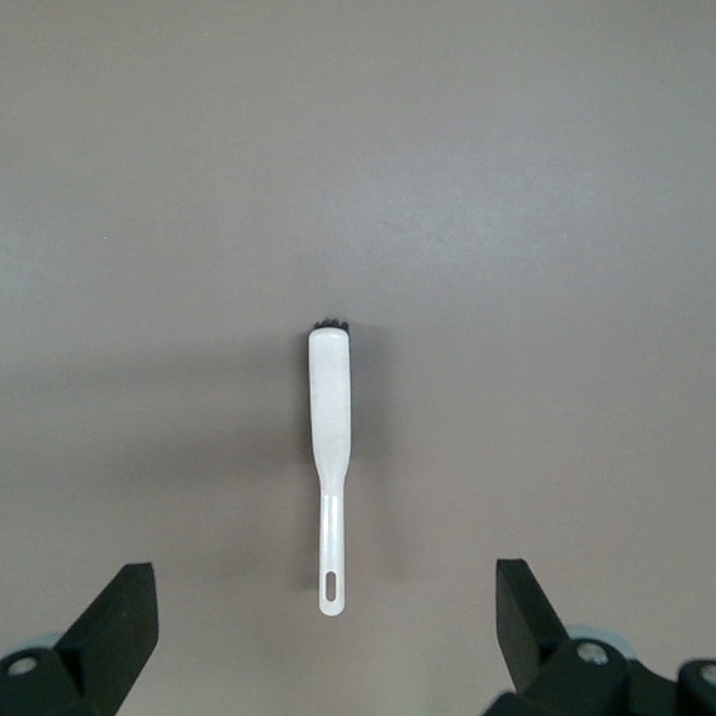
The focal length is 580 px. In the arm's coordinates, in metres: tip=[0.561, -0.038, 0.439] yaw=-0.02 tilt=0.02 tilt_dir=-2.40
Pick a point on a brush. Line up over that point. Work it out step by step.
Brush: pixel (328, 449)
Going straight down, the gripper lands at: (355, 363)
Offset right in the picture ~ -0.027 m
Offset up in the picture ~ -0.082 m
Picture right, in the arm's axes = (cos(yaw), sin(yaw)) = (cos(-0.02), sin(-0.02)) = (1.000, -0.020)
Picture up, in the arm's axes = (-sin(yaw), cos(yaw)) = (0.020, 1.000)
Move = offset right * picture right + offset up * picture up = -0.027 * (1.000, -0.020) + (-0.082) * (0.020, 1.000) = (-0.029, -0.081) m
Target = tip + move = (0.561, -0.038) + (-0.029, -0.081) = (0.532, -0.119) m
Length of the move = sqrt((-0.029)**2 + (-0.081)**2) = 0.086 m
Lined up before moving (within 0.02 m)? 0.086 >= 0.02, so no
